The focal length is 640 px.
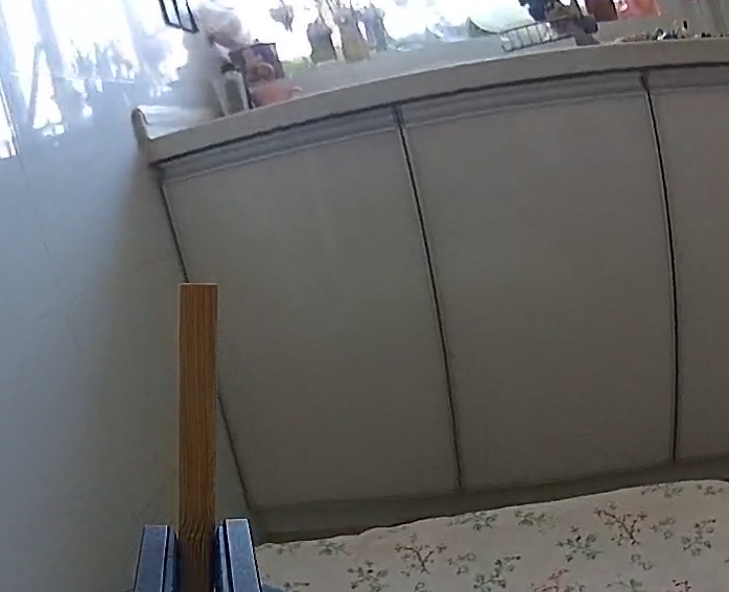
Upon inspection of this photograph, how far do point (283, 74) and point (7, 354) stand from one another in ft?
3.750

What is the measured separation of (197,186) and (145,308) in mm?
233

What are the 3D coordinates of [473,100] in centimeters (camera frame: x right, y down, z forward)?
(17.6, -29.6, 94.2)

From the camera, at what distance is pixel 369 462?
1.107 m

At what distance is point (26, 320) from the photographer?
2.066 ft

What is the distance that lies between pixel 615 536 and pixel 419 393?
21.53 inches

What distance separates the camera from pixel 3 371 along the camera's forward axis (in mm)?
576

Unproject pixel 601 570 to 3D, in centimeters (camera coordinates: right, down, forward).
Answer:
(22.3, 22.9, 50.7)

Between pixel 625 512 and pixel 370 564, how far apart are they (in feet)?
0.848

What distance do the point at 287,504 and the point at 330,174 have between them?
0.607 meters

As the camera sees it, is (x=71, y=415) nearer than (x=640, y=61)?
Yes

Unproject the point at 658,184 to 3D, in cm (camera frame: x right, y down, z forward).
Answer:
(47.6, -18.5, 93.9)

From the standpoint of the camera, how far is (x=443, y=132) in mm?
959

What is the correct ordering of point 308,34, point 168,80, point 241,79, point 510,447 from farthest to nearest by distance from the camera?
point 308,34 > point 241,79 > point 168,80 > point 510,447

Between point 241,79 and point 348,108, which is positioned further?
point 241,79

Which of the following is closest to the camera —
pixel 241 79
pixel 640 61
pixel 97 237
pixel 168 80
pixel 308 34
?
pixel 97 237

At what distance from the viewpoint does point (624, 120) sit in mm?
923

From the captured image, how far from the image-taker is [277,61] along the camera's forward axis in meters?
1.524

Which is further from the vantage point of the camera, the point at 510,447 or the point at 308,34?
the point at 308,34

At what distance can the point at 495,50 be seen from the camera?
134.0 centimetres

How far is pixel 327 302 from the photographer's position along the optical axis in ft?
3.431

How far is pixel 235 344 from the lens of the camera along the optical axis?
1.082 metres

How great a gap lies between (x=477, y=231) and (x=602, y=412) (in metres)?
0.374
